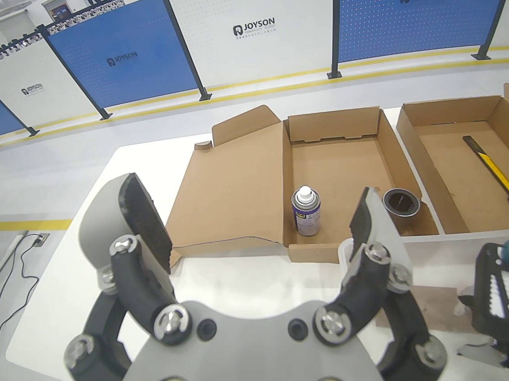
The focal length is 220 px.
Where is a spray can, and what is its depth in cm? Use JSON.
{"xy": [305, 201], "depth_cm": 32.1}
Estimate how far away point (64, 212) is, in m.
1.709
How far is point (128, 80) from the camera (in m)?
2.517
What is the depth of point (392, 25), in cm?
192.2
